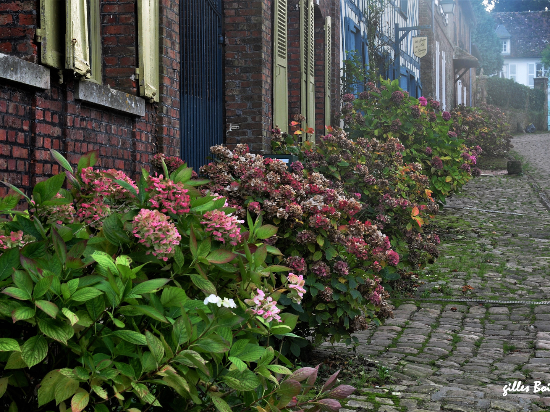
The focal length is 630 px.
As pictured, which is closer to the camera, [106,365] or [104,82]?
[106,365]

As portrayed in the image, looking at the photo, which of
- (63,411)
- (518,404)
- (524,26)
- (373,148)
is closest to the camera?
(63,411)

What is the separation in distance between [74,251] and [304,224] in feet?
7.58

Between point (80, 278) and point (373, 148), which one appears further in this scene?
point (373, 148)

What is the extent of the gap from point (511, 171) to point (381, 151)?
1212cm

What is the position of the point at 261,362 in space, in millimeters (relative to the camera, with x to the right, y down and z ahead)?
(-44, 496, 2004)

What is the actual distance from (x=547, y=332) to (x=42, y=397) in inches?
190

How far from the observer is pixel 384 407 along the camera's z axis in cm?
356

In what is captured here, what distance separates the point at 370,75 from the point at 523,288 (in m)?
5.49

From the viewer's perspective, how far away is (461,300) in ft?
21.8

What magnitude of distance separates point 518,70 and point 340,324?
59064 millimetres

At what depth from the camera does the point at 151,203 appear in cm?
204

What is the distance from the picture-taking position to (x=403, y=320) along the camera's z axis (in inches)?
235

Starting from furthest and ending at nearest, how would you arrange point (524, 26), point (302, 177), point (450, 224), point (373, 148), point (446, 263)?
point (524, 26)
point (450, 224)
point (446, 263)
point (373, 148)
point (302, 177)

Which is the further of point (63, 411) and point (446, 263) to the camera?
point (446, 263)

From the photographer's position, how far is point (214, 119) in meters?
6.93

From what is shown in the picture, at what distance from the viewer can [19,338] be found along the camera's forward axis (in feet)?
5.95

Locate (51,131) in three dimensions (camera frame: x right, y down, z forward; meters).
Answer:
(-1.32, -0.44, 3.74)

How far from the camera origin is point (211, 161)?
5.71 m

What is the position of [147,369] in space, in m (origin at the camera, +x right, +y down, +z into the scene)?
(-0.33, 0.43, 1.65)

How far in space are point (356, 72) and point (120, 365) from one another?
10.0 metres

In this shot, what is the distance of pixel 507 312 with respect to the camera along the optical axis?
20.3ft

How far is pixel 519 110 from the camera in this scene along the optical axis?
4034 centimetres
